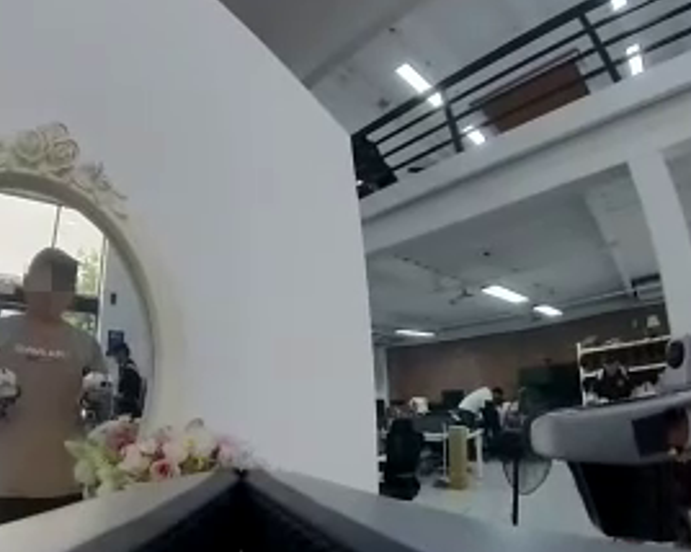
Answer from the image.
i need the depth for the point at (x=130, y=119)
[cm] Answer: Close to 58.0 cm.
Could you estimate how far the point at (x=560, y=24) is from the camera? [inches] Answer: Approximately 96.7 in.
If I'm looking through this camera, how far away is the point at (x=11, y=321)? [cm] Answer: Somewhere near 39.5 cm.
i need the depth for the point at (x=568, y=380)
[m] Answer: Depth: 5.070 m.
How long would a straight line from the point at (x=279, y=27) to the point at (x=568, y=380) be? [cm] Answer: Around 556.2 cm, point to point.
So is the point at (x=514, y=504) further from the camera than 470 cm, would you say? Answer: Nope
